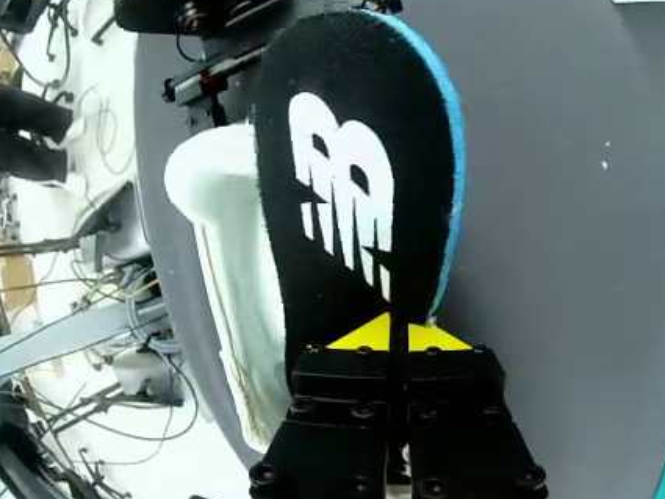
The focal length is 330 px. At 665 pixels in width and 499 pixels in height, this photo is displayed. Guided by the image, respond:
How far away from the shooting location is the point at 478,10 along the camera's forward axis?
0.513 ft

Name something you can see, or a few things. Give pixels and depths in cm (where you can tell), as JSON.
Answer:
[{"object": "black insole", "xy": [345, 174]}, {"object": "shoe", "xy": [219, 235], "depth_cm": 13.8}]

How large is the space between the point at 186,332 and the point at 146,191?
4.84 inches

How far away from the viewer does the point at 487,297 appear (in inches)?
7.29

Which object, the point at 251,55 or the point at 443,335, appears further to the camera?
the point at 251,55

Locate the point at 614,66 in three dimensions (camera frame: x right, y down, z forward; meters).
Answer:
(0.181, -0.116, 0.132)

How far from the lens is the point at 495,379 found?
74mm

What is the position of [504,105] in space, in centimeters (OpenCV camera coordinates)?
(10.0, -8.4, 16.3)

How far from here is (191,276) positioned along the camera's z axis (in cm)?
24.9

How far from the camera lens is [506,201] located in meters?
0.173

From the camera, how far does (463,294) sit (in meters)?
0.189

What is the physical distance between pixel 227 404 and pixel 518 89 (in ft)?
1.079

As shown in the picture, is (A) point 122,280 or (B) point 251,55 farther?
(A) point 122,280

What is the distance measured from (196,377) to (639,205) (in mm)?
372

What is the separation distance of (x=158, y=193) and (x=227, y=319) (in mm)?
162

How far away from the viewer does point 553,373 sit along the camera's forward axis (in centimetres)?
17.9

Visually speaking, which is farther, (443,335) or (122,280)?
(122,280)

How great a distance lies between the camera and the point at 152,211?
0.256 m
